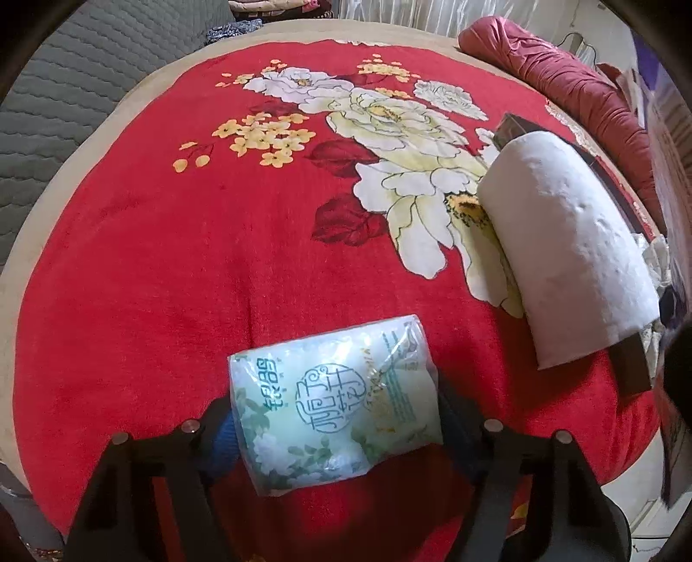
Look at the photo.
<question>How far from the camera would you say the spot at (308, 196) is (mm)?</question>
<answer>155 mm.</answer>
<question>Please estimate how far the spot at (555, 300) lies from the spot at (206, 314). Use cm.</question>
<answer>17.5 cm.</answer>
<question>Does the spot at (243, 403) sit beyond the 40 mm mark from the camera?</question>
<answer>Yes.</answer>
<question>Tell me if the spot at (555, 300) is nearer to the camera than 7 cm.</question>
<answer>No.</answer>
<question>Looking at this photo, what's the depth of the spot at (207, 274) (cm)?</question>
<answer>12.8 cm.</answer>
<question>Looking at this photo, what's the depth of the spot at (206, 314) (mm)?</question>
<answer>120 mm.</answer>
